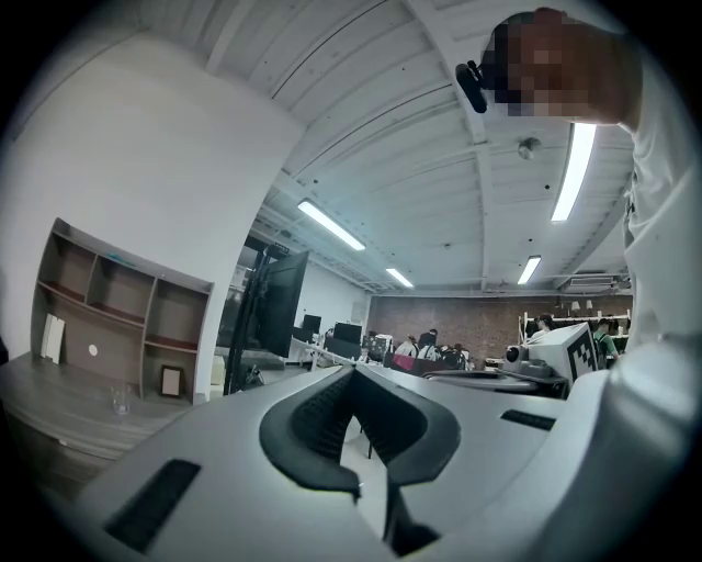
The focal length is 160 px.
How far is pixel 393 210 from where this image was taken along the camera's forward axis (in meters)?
2.21

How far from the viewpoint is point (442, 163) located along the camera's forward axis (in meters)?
1.33

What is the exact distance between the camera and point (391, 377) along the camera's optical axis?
0.09 m

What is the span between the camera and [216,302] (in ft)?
2.44

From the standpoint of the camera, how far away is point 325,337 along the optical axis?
2.95 meters

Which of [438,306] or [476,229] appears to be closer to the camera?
[476,229]

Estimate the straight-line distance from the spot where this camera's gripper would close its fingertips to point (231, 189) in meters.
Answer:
1.16

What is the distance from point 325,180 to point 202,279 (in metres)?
1.80

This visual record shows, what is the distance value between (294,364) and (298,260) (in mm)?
3481

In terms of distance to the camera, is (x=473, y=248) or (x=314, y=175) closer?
(x=314, y=175)

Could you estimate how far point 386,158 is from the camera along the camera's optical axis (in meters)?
1.46

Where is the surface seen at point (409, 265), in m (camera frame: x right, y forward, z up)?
(1.413, 3.808, 0.378)

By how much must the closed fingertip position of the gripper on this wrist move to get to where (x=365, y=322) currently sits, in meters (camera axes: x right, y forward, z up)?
(0.464, 4.902, -1.230)

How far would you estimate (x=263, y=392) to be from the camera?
6.7 cm

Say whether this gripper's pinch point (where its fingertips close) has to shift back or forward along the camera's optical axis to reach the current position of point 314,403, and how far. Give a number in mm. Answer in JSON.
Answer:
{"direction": "back", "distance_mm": 43}

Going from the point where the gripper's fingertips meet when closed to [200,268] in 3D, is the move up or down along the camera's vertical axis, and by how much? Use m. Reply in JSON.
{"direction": "up", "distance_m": 0.118}

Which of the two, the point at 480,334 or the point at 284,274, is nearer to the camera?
the point at 284,274

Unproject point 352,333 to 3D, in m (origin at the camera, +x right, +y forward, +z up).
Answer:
(0.033, 2.583, -0.842)

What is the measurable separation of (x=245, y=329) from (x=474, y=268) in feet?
13.90

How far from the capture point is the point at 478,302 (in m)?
3.82

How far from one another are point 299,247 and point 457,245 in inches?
126.01

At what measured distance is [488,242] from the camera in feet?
6.58

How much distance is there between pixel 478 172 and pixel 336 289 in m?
3.94

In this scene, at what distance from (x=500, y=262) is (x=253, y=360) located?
5345mm

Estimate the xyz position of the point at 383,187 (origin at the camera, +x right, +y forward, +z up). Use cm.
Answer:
(40.2, 184.6, 115.1)

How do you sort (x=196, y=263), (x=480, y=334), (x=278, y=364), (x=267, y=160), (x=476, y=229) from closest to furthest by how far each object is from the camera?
(x=196, y=263), (x=267, y=160), (x=476, y=229), (x=278, y=364), (x=480, y=334)

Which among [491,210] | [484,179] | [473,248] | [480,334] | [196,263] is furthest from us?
[480,334]
